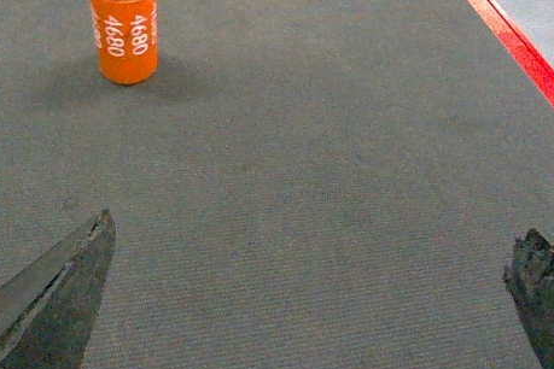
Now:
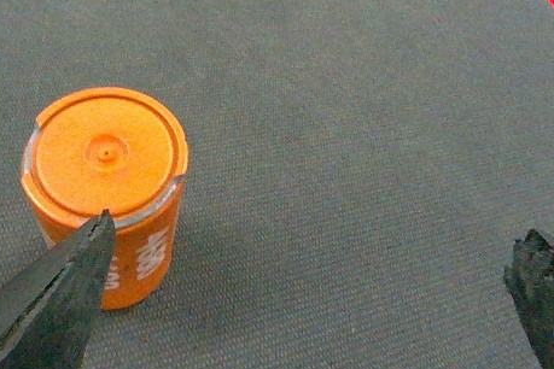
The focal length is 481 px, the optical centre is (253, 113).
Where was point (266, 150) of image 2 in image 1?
[220, 33]
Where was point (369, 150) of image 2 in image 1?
[284, 40]
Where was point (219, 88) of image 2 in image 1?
[199, 4]
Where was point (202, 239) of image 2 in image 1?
[173, 63]
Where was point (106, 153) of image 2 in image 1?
out of view
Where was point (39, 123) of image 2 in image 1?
out of view
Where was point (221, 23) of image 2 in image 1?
out of view
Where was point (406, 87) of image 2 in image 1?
[320, 14]
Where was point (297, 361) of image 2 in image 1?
[212, 113]
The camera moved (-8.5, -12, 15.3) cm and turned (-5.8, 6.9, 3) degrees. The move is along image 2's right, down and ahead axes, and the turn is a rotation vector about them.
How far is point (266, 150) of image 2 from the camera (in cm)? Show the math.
Match in image 1: (220, 33)
Lens distortion: small
With the camera's turn undone = (220, 33) rotated by (5.8, -6.9, -3) degrees = (154, -16)
Shift in y = -16 - 150 = -166 px
Pixels from centre = -16 - 113 = -129 px
Depth = (focal length * move down - pixels from centre * move ahead) / shift = (481 * (-12) - (-129) * 15.3) / (-166) = (-5772 - (-1973.7)) / (-166) = -3798.3 / (-166) = 22.9 cm
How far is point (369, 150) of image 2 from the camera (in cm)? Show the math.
Match in image 1: (284, 40)
Lens distortion: small
With the camera's turn undone = (284, 40) rotated by (5.8, -6.9, -3) degrees = (221, -11)
Shift in y = -11 - 150 = -161 px
Pixels from centre = -11 - 113 = -124 px
Depth = (focal length * move down - pixels from centre * move ahead) / shift = (481 * (-12) - (-124) * 15.3) / (-161) = (-5772 - (-1897.2)) / (-161) = -3874.8 / (-161) = 24.1 cm
